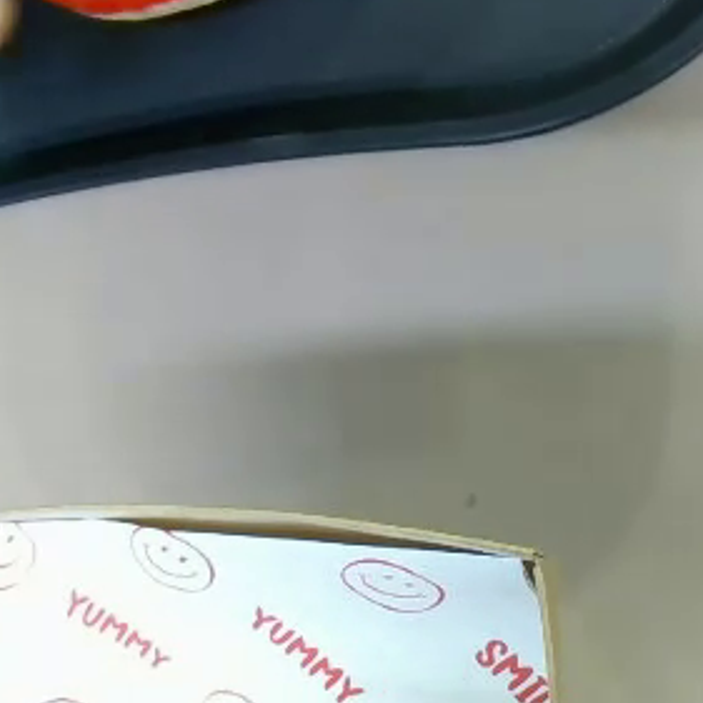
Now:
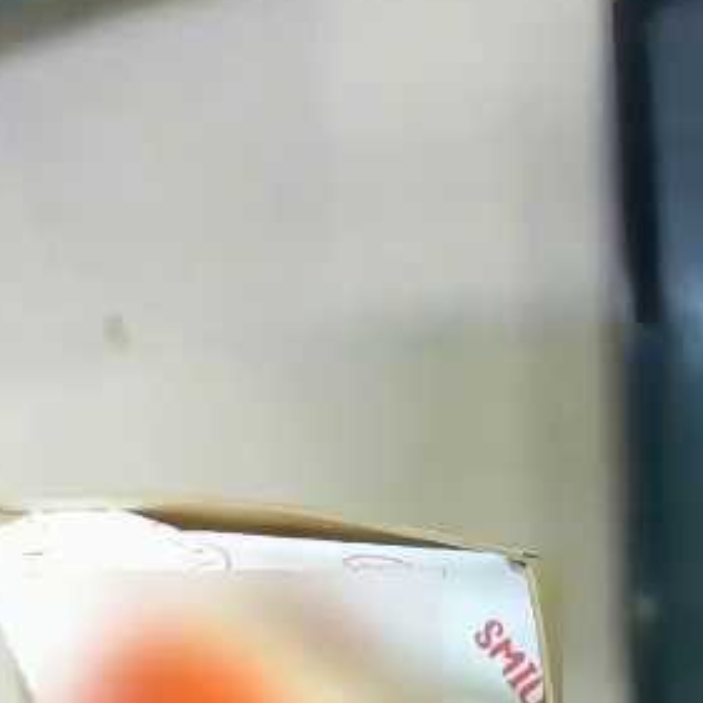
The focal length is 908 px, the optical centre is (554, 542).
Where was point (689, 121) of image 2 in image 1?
out of view
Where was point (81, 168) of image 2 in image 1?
[223, 456]
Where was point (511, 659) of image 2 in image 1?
moved
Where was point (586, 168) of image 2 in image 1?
out of view
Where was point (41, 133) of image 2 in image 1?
[166, 395]
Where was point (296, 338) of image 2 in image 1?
out of view
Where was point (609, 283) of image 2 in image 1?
out of view
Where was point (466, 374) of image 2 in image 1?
out of view
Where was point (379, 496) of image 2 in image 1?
out of view
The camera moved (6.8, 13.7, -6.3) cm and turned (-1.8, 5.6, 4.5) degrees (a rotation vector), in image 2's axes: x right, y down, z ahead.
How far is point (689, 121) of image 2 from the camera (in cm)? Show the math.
Match in image 1: out of view, so can't triangulate
Estimated depth ≈ 33.1 cm
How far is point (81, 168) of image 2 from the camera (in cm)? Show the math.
Match in image 1: (223, 456)
Lens distortion: too large to triangulate
Estimated depth ≈ 34.1 cm
